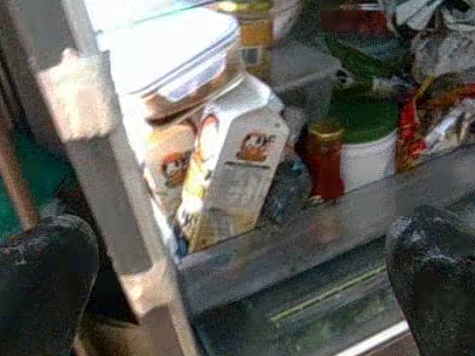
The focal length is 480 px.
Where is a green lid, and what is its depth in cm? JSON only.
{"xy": [368, 119], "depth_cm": 54.9}
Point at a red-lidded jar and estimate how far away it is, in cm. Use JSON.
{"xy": [321, 146], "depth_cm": 52.7}
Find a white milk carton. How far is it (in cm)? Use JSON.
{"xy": [241, 139], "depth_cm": 46.7}
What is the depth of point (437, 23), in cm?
53.5
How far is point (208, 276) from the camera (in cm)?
54.2
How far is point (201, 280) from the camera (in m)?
0.541
